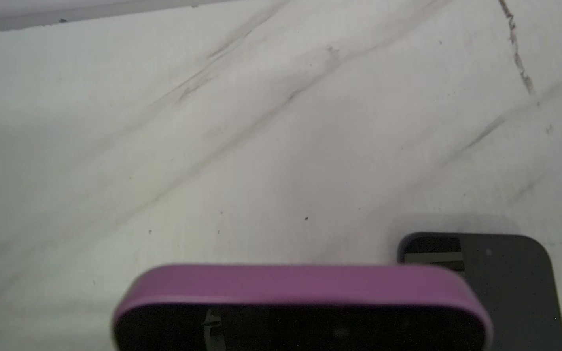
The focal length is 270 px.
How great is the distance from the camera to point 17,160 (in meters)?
0.192

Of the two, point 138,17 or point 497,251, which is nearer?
point 497,251

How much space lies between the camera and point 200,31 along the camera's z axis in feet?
0.630

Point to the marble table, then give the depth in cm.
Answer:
(207, 127), 17.7 cm

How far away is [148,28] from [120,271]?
6.26 inches

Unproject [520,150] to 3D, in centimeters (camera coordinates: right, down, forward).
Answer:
(14.0, -1.4, 14.7)

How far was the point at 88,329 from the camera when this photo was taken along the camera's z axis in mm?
164

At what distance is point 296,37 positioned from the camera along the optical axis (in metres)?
0.180

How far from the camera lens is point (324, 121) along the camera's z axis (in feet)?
0.547

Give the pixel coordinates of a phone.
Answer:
(303,284)

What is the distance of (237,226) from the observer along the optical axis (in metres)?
0.162

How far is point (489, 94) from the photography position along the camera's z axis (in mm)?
155

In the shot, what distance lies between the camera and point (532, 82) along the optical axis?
0.153m

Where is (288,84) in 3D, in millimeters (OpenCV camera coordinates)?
(5, -58, 175)

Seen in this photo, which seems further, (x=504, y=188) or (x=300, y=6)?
(x=300, y=6)

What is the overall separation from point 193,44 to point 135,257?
138 millimetres

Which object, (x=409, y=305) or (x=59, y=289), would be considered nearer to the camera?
(x=409, y=305)

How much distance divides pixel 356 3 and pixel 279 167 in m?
0.124
